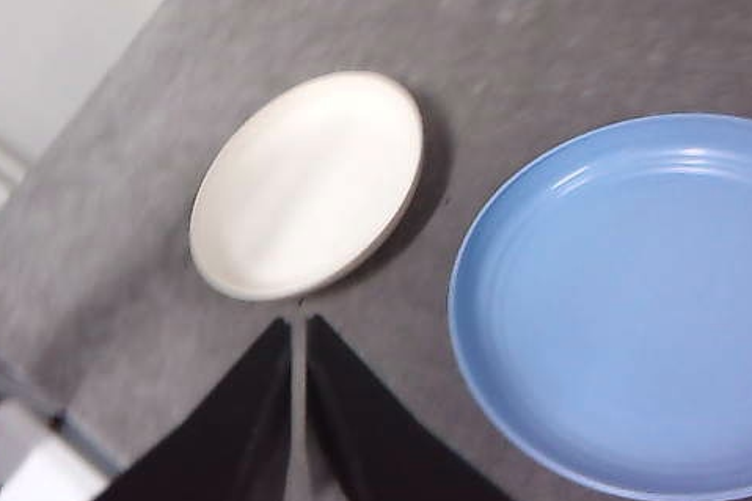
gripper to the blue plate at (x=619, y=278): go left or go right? Easy: right.
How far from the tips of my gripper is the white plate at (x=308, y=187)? I'd put it at 41.8 cm.
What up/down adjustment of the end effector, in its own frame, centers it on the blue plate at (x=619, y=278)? The gripper should go 11.1 cm down.
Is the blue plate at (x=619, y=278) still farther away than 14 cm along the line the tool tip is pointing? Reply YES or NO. YES.
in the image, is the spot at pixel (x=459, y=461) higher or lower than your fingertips The spot at pixel (x=459, y=461) is lower in the image.
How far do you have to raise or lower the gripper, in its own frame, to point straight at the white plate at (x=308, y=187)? The gripper should go 13.6 cm down.
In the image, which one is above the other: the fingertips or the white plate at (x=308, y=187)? In the image, the white plate at (x=308, y=187) is above the fingertips.
